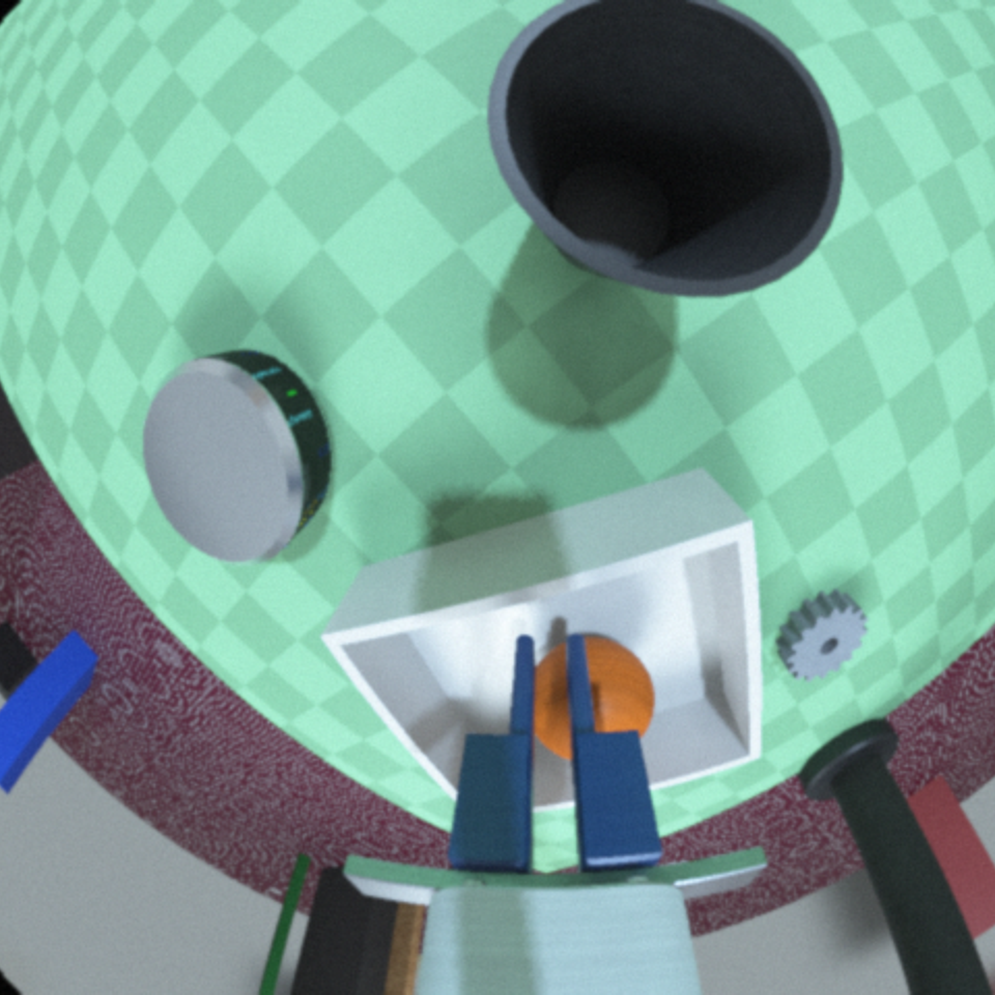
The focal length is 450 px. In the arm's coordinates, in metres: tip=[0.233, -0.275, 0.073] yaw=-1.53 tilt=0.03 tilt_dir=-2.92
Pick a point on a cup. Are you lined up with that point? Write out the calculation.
Cup: at (666, 144)
Where the gripper would land: (548, 594)
Error right in the picture ≈ 0.037 m
Error up in the picture ≈ 0.172 m
Picture right, in the arm's axes = (cos(yaw), sin(yaw)) = (cos(-1.53), sin(-1.53)) = (0.041, -0.999)
Picture up, in the arm's axes = (-sin(yaw), cos(yaw)) = (0.999, 0.041)
Move = error right · picture right + error up · picture up = 0.037 · (0.041, -0.999) + 0.172 · (0.999, 0.041) = (0.173, -0.030) m
Target = tip + move = (0.233, -0.275) + (0.173, -0.030) = (0.406, -0.305) m
Length of the move = √(0.173² + (-0.030)²) = 0.176 m
Lined up (within 0.02 m)? 0.176 ≥ 0.02, so no
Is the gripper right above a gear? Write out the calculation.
Gear: at (819, 627)
Where the gripper would land: (548, 594)
Error right in the picture ≈ 0.135 m
Error up in the picture ≈ -0.022 m
Picture right, in the arm's axes = (cos(yaw), sin(yaw)) = (cos(-1.53), sin(-1.53)) = (0.041, -0.999)
Picture up, in the arm's axes = (-sin(yaw), cos(yaw)) = (0.999, 0.041)
Move = error right · picture right + error up · picture up = 0.135 · (0.041, -0.999) + (-0.022) · (0.999, 0.041) = (-0.016, -0.136) m
Target = tip + move = (0.233, -0.275) + (-0.016, -0.136) = (0.217, -0.411) m
Length of the move = √((-0.016)² + (-0.136)²) = 0.137 m
Lined up (within 0.02 m)? 0.137 ≥ 0.02, so no
